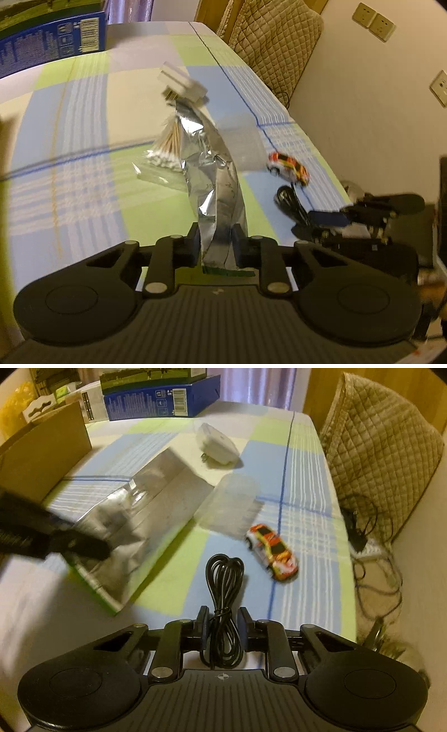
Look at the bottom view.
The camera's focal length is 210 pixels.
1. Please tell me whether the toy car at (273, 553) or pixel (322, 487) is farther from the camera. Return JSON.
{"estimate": "pixel (322, 487)"}
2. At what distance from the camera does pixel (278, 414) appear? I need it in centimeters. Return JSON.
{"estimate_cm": 46.7}
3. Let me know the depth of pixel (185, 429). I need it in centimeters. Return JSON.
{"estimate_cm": 38.1}
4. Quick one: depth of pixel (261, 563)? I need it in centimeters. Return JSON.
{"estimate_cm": 20.8}
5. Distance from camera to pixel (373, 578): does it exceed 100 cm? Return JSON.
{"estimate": false}
